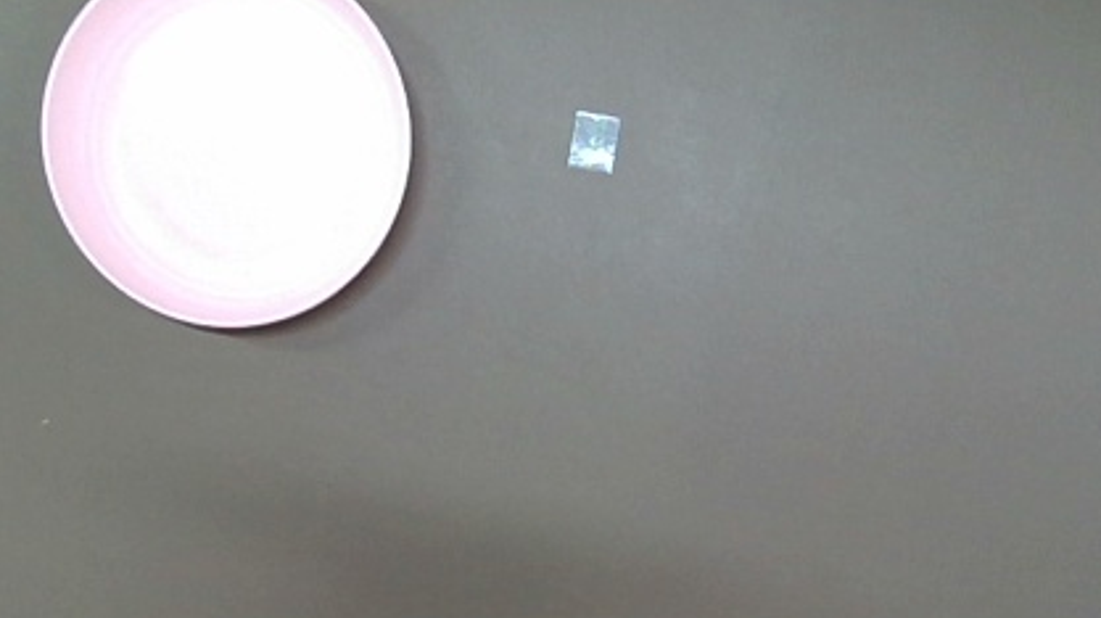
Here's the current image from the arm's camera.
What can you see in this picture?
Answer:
A round pink dish with a bright, washed-out middle sits at the upper left of a plain grey surface, with a small shiny square-like piece to its right.
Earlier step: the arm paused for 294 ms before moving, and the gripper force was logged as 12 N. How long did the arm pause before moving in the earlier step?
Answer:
294 ms
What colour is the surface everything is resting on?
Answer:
Grey
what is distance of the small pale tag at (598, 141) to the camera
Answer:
Approx. 55.3 centimeters.
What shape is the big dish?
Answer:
Round
